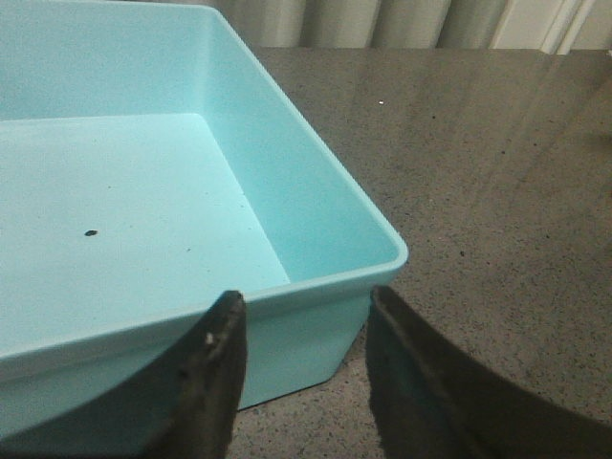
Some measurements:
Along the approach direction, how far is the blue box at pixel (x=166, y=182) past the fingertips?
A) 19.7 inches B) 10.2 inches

B) 10.2 inches

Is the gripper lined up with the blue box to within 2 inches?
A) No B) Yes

A) No

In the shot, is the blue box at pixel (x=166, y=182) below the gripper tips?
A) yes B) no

B) no

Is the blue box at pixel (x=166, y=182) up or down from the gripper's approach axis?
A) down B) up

A) down

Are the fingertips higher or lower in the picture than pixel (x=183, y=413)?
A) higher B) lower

A) higher

